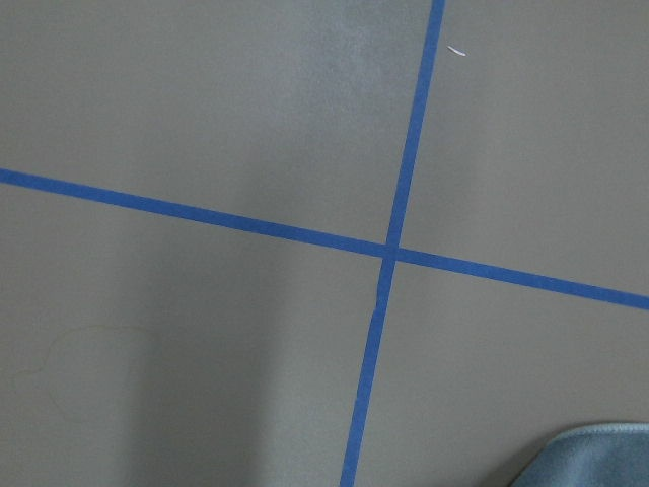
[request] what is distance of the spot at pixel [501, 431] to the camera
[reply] Depth: 0.343 metres.
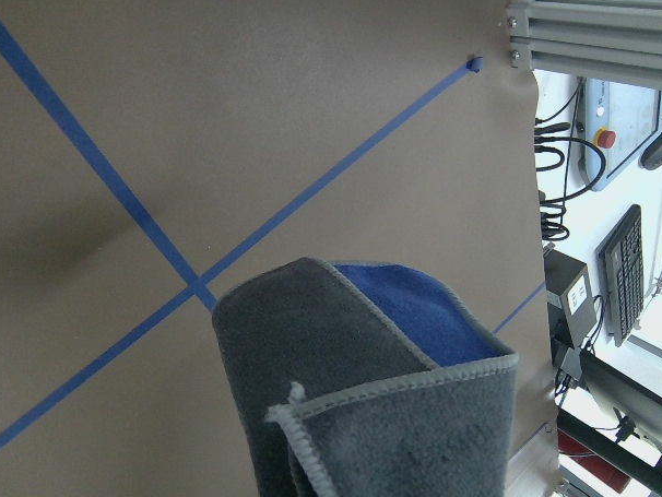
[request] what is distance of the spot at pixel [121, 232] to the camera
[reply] Depth: 0.341 metres.
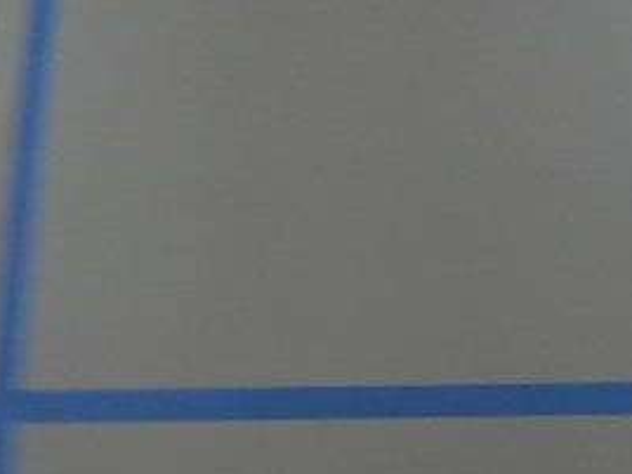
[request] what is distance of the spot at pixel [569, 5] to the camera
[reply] Depth: 0.383 metres.
